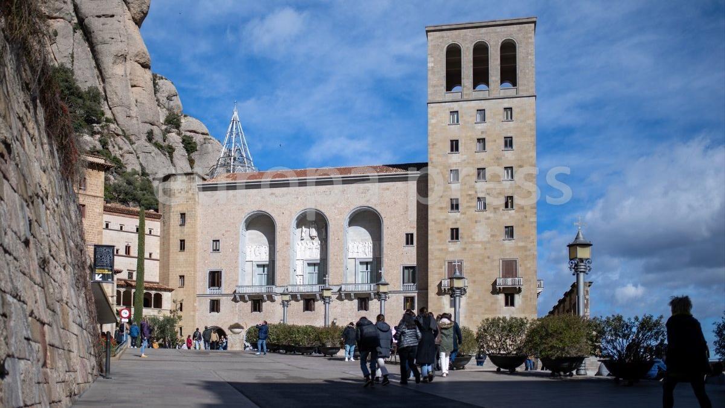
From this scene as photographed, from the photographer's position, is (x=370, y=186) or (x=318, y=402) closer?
(x=318, y=402)

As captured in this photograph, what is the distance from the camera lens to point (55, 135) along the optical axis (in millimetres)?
11969

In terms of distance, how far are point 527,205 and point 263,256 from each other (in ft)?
66.9

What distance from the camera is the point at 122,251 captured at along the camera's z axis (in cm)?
6431

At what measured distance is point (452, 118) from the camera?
57.0 m

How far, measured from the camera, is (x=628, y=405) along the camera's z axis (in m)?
11.2

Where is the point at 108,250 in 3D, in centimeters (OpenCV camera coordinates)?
(-789, 144, 2514)

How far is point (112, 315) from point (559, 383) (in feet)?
39.0

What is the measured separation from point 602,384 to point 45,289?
11.2 meters

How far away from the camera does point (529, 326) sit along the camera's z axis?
2108 centimetres

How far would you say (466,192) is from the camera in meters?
55.6

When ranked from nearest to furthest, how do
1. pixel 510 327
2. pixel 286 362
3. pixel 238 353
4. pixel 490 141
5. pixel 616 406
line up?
pixel 616 406 → pixel 510 327 → pixel 286 362 → pixel 238 353 → pixel 490 141

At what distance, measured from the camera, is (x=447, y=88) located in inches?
2355

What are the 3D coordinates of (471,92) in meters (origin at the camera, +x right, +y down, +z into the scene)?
(7.67, -7.86, 56.97)

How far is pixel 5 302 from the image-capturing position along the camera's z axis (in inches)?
254

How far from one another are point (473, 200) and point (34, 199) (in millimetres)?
48076

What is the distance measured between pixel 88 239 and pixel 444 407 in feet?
129

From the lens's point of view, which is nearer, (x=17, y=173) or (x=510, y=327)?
(x=17, y=173)

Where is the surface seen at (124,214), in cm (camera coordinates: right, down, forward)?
(-1915, 83, 6506)

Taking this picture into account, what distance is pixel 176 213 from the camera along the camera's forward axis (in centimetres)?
6166

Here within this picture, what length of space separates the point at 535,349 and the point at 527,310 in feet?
120

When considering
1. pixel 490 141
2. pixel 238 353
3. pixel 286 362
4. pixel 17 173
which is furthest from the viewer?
pixel 490 141

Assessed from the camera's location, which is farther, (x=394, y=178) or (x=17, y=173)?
(x=394, y=178)
